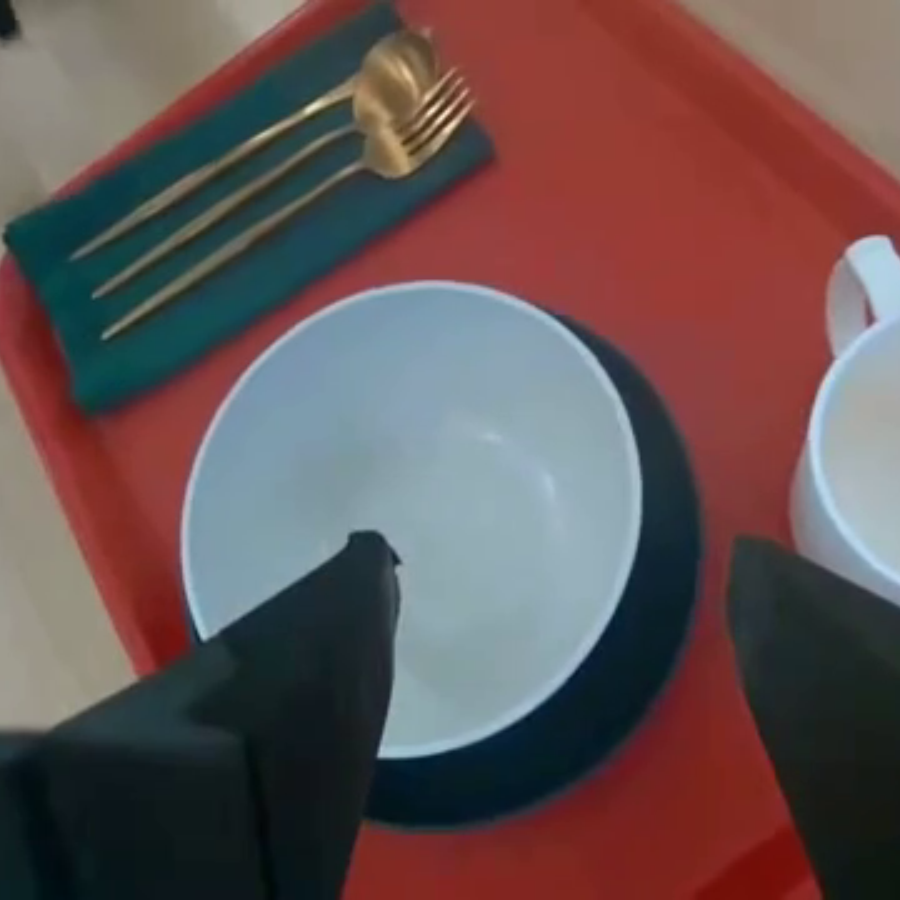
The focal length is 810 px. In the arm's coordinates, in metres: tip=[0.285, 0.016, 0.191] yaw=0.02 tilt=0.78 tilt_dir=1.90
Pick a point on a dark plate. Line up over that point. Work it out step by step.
Dark plate: pixel (658, 601)
Going straight down, the gripper lands at: (684, 695)
Error right in the picture ~ -0.002 m
Error up in the picture ~ 0.025 m
Picture right, in the arm's axes = (cos(yaw), sin(yaw)) = (cos(0.02), sin(0.02)) = (1.000, 0.020)
Picture up, in the arm's axes = (-sin(yaw), cos(yaw)) = (-0.020, 1.000)
Move = error right * picture right + error up * picture up = -0.002 * (1.000, 0.020) + 0.025 * (-0.020, 1.000) = (-0.003, 0.025) m
New position = tip + move = (0.285, 0.016) + (-0.003, 0.025) = (0.282, 0.041) m
Distance to move = sqrt((-0.003)**2 + 0.025**2) = 0.025 m
Lined up before the move (within 0.02 m)? 0.025 >= 0.02, so no
